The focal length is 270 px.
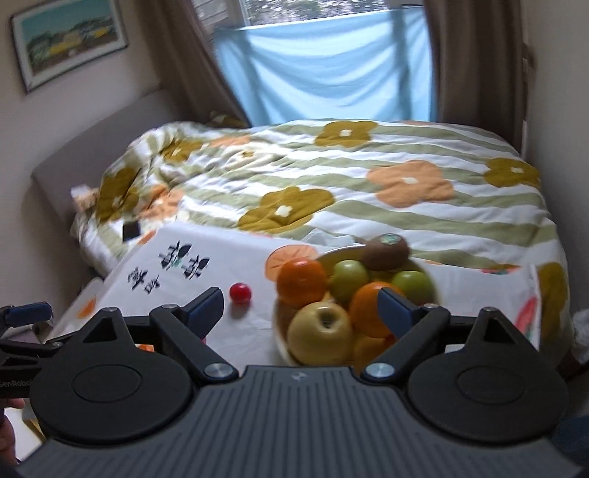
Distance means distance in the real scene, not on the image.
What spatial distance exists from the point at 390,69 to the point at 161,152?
4.349ft

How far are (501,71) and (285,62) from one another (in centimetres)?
123.5

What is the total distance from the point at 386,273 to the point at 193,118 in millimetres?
1913

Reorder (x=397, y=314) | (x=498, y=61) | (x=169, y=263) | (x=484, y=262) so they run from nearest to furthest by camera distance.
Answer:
(x=397, y=314) < (x=169, y=263) < (x=484, y=262) < (x=498, y=61)

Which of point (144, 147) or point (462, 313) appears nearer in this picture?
point (462, 313)

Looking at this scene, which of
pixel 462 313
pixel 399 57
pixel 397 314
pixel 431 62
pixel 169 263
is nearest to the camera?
pixel 397 314

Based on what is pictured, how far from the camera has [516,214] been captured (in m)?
0.579

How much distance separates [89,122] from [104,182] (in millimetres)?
498

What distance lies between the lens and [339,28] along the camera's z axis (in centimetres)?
122.4

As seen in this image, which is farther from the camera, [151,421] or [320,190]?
[320,190]

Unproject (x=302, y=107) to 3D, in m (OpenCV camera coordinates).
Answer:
(0.031, -0.745, 1.623)

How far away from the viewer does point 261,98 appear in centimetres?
167.8

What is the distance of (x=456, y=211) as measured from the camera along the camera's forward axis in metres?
0.686

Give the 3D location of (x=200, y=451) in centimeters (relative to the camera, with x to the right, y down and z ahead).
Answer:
(-1.6, 3.8, 3.2)

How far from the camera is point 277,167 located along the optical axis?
43.27 inches

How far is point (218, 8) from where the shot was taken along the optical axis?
1.304m

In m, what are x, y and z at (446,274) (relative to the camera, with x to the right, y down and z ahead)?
(0.208, 0.068, 0.341)

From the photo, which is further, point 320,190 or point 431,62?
point 431,62

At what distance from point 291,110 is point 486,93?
1180mm

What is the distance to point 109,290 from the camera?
445mm

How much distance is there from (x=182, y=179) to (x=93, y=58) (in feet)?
3.411

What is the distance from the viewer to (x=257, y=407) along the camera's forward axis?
0.149 feet

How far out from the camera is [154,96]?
4.902 ft
